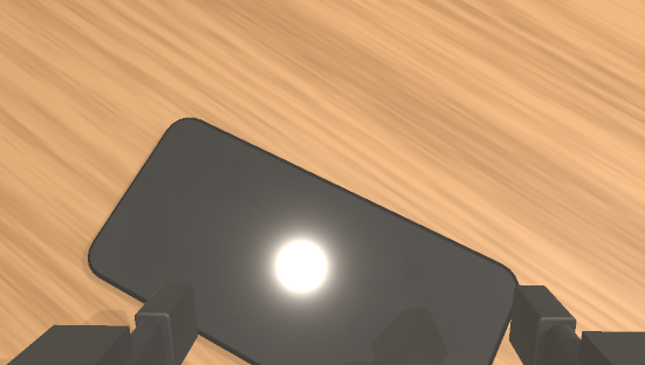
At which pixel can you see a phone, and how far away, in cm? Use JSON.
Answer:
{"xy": [304, 271], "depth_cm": 17.2}

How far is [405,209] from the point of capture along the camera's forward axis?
186 mm

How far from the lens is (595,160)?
188 millimetres

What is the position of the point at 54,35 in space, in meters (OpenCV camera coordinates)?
(-0.122, -0.066, 0.224)

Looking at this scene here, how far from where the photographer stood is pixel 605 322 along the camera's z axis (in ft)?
0.549

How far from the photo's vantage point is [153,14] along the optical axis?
224mm

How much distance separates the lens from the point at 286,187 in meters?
0.183

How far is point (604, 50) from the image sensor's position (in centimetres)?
20.3

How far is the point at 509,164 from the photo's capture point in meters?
0.189

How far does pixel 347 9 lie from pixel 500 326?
0.486 feet

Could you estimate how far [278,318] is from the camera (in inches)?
6.58

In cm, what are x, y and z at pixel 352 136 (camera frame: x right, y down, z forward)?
(1.3, -1.9, 19.8)

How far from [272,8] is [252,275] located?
4.81 inches
